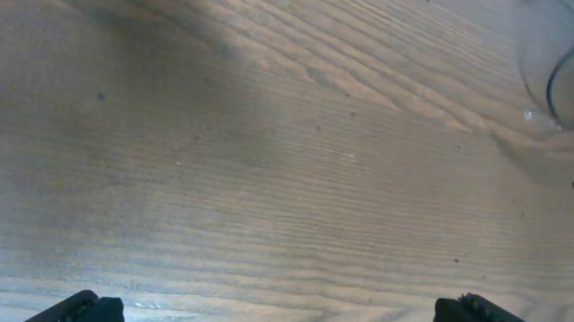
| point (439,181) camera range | 14.7 in |
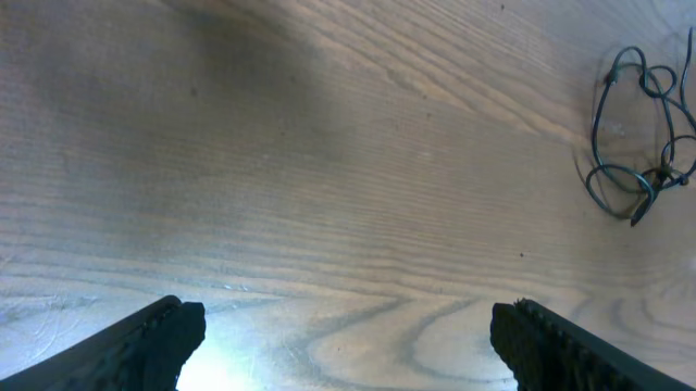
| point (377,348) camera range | 11.1 in |
